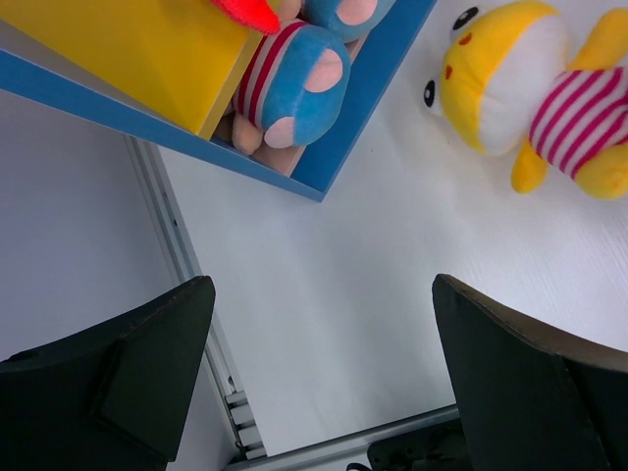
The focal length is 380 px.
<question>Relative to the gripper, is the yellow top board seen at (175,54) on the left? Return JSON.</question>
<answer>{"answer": true}</answer>
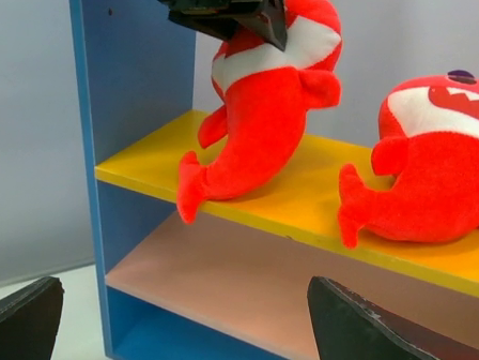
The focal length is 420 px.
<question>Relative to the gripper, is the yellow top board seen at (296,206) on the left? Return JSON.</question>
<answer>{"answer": false}</answer>
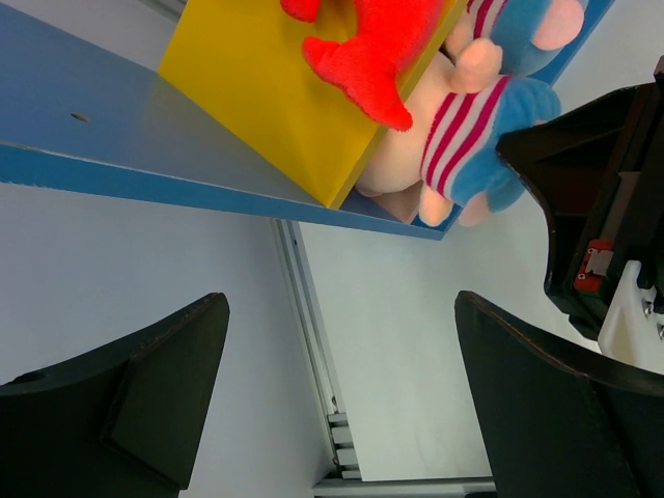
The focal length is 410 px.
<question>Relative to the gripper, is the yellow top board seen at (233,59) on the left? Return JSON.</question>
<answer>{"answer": true}</answer>
